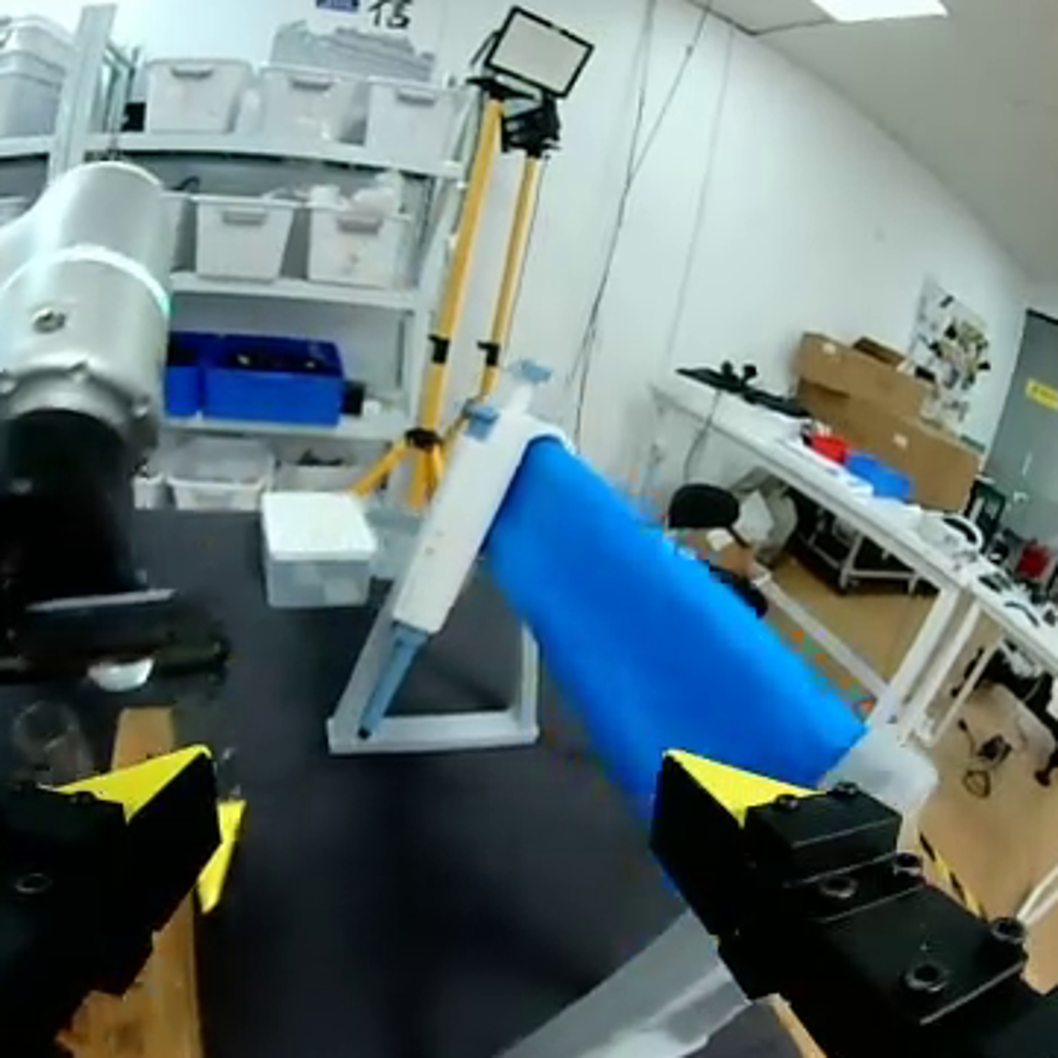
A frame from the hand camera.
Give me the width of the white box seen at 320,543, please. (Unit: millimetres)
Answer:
105mm.
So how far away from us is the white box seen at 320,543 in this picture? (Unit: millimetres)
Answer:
582mm.
